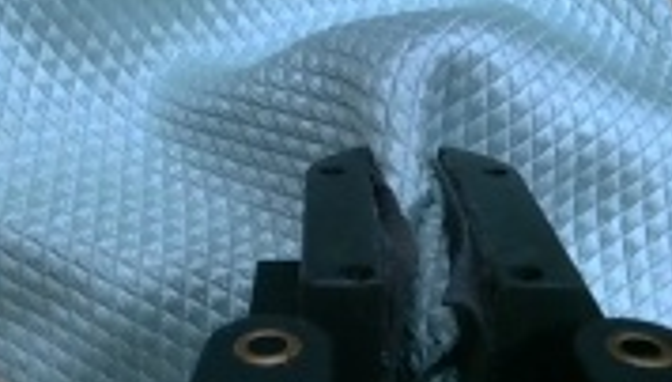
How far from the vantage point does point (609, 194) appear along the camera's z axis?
0.113m

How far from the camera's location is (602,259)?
0.368 feet

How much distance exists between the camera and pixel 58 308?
112mm

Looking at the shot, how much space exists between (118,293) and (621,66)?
3.41 inches

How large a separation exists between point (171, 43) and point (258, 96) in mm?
24

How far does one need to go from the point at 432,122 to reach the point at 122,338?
5.2 centimetres

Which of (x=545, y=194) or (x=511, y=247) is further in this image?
(x=545, y=194)

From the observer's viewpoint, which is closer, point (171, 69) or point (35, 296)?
point (35, 296)

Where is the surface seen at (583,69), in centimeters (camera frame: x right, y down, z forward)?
(3.7, -1.8, 12.4)

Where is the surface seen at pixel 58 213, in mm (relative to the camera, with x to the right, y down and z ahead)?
(-40, 3, 116)

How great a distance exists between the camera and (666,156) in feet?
0.380

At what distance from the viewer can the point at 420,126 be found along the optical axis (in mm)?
112

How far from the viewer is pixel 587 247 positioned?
0.112 meters

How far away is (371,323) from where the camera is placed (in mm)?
77

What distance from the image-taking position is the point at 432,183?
0.355ft

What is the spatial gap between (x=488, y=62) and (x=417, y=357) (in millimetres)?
45

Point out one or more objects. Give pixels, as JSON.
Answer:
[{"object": "pale blue quilted cloth", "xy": [281, 39]}]

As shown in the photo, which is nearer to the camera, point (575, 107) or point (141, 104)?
point (575, 107)
